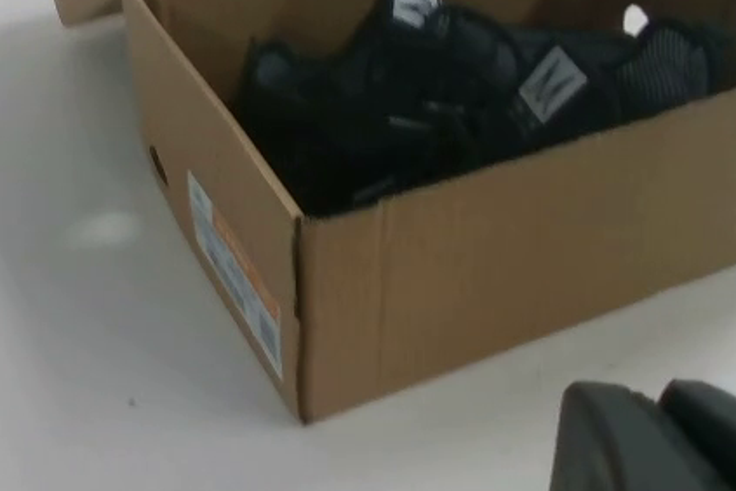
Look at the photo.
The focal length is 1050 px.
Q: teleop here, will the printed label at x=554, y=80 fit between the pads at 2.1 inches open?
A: Yes.
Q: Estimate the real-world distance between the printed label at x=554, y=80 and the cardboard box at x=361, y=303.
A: ~5.7 inches.
